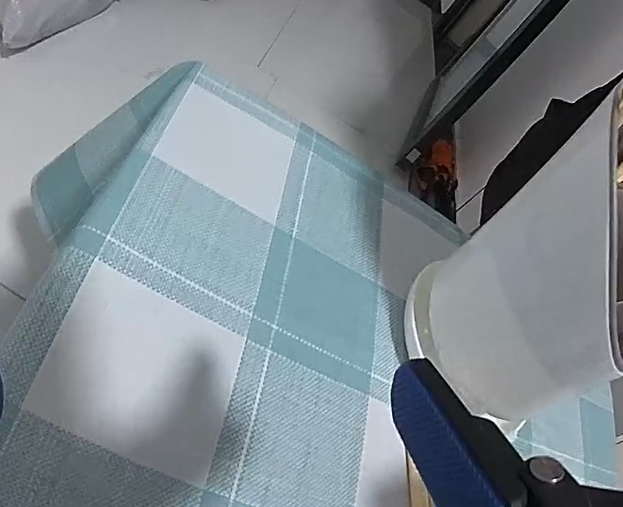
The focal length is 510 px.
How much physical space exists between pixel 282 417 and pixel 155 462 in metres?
0.06

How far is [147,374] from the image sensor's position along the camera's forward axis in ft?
0.61

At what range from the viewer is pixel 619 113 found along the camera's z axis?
0.18 meters

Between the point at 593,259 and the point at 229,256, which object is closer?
the point at 593,259

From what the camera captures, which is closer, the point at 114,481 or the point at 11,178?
the point at 114,481

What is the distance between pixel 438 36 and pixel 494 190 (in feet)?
5.05

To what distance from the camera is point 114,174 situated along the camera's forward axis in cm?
22.7

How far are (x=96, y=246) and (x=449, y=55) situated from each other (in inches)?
75.78

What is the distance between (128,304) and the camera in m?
0.20

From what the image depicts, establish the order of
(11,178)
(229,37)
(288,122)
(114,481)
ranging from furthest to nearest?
(229,37) → (11,178) → (288,122) → (114,481)

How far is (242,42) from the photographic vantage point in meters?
1.16

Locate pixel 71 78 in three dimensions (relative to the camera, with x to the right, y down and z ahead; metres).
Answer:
(-0.421, -0.316, 0.796)

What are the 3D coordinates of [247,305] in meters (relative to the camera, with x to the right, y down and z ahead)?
(-0.029, 0.024, 0.232)

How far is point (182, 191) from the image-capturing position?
244 millimetres

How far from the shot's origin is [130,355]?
18.5 centimetres

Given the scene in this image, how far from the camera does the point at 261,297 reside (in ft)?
0.79

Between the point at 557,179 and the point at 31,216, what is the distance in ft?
2.15

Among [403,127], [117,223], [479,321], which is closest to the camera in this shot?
[117,223]

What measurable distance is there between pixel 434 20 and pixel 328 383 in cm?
229.3

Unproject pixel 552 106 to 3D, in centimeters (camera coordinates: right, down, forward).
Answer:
(39.2, -21.9, 71.5)

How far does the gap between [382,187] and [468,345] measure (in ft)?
0.47

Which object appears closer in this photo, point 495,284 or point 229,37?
point 495,284

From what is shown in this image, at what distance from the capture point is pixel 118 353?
0.18 m
